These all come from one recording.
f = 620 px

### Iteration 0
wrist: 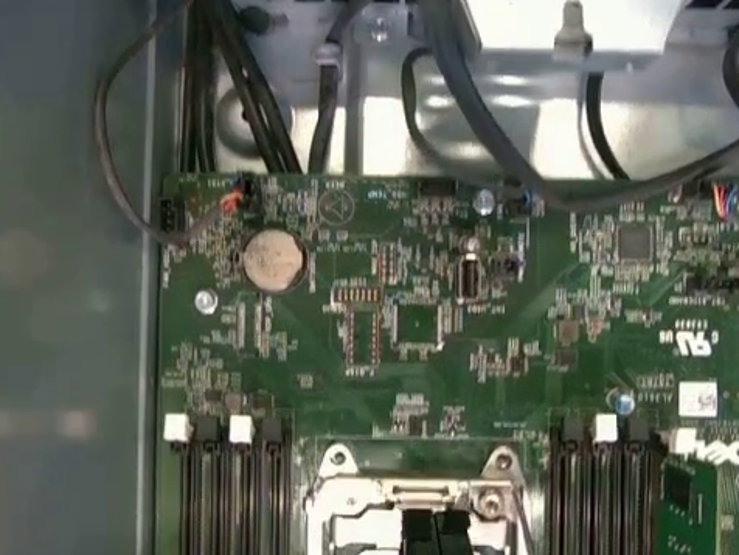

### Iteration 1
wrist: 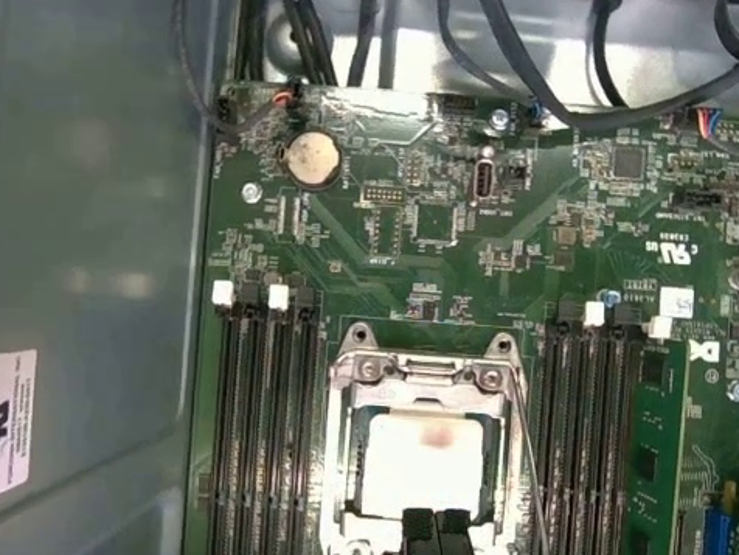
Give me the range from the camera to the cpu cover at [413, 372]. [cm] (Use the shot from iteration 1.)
roughly 23.1 centimeters
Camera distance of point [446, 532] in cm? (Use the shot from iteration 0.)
roughly 13.8 centimeters
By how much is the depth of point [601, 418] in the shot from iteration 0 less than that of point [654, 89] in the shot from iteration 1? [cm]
6.4 centimeters
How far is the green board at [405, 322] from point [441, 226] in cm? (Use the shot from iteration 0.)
roughly 3.5 centimeters
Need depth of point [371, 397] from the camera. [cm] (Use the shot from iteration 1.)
roughly 23.1 centimeters
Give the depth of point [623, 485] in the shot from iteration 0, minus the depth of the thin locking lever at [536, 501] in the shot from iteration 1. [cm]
-3.0 centimeters
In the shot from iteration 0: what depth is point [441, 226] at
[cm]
roughly 21.0 centimeters
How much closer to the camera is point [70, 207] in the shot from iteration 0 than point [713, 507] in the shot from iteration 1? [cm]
6.2 centimeters
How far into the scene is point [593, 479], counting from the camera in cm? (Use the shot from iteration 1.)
roughly 22.7 centimeters
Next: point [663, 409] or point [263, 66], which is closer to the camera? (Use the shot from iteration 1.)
point [663, 409]
